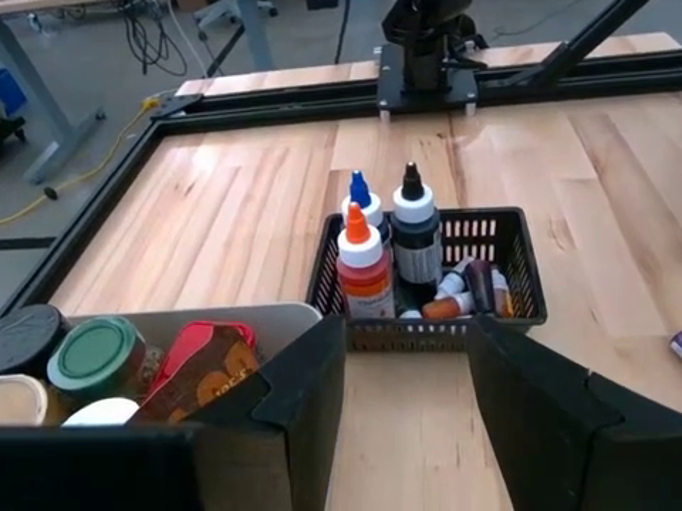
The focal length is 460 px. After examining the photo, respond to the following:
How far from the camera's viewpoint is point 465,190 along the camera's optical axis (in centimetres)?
45.8

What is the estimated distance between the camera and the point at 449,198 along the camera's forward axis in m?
0.455

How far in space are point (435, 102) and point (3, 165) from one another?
2.800 meters

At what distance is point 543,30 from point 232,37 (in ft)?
7.086

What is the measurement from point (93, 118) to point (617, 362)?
311.5cm

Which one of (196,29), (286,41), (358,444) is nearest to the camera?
(358,444)

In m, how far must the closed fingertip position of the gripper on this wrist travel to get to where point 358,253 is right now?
0.170

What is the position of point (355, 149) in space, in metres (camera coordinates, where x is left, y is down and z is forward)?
(-0.018, -0.125, 0.546)

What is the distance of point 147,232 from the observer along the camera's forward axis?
19.44 inches

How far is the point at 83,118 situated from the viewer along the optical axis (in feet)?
9.270

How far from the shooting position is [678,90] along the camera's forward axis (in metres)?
0.530

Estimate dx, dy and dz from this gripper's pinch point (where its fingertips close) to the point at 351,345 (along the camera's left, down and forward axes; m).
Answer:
(0.009, 0.044, 0.220)

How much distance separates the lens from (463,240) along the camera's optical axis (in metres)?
0.359

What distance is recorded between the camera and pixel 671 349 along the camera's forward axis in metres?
0.299

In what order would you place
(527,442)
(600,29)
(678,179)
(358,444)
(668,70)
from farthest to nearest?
1. (668,70)
2. (600,29)
3. (678,179)
4. (358,444)
5. (527,442)

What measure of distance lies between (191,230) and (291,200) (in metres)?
0.108

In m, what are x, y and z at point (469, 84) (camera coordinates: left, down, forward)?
(-0.161, -0.214, 0.566)

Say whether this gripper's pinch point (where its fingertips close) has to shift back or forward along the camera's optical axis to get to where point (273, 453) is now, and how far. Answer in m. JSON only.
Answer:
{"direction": "back", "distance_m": 0.054}

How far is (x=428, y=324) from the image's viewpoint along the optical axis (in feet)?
0.960

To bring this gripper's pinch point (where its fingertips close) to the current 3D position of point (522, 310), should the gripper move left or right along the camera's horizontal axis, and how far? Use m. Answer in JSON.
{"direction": "right", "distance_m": 0.106}

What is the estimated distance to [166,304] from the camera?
412mm

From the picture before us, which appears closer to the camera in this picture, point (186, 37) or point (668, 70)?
point (668, 70)

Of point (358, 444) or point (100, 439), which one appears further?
point (358, 444)

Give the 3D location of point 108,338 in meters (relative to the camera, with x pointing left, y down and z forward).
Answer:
(0.119, 0.043, 0.243)

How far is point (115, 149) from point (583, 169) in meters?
2.519
